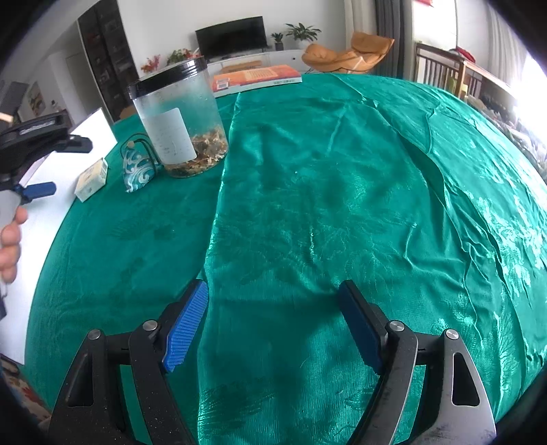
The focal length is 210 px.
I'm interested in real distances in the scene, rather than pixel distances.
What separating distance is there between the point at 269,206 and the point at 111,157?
14.58 inches

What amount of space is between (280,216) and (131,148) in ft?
0.623

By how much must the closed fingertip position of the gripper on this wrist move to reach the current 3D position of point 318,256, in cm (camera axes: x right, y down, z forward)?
(3.0, -1.7, 0.6)

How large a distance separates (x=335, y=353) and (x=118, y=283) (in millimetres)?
175

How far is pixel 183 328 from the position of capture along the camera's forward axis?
0.256 ft

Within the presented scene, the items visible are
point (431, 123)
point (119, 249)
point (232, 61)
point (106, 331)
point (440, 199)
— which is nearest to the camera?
point (106, 331)

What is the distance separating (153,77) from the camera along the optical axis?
0.437ft

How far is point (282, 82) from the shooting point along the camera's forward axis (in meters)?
0.386

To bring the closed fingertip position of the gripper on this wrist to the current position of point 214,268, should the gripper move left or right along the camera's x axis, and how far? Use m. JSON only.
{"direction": "left", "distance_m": 0.040}

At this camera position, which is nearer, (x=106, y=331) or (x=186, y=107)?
(x=106, y=331)

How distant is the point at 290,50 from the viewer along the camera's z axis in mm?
1947

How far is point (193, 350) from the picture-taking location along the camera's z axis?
0.346 feet

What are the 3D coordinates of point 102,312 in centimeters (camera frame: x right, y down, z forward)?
(-14.6, 7.4, 12.9)

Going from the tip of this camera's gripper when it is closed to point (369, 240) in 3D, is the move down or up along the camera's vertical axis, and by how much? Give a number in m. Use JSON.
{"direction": "up", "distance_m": 0.027}

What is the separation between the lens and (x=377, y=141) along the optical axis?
0.211 meters

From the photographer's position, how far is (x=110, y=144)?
0.347 metres

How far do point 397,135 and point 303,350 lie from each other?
0.855ft

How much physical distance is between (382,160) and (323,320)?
0.168 meters

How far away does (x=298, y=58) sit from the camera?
200.9 cm

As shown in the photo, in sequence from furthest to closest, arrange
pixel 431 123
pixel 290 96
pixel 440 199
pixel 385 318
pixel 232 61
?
pixel 232 61 > pixel 290 96 > pixel 431 123 > pixel 440 199 > pixel 385 318

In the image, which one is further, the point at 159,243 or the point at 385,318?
the point at 159,243

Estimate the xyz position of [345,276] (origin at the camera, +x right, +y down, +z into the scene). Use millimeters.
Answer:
(46, 31, 124)

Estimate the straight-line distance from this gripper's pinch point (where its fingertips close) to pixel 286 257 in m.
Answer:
0.021

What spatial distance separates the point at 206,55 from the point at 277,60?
3.052 feet

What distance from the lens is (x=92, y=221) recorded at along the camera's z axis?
204 millimetres

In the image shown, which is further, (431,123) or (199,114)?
(431,123)

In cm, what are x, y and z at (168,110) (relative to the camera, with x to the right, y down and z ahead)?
(-9.6, -10.9, 16.1)
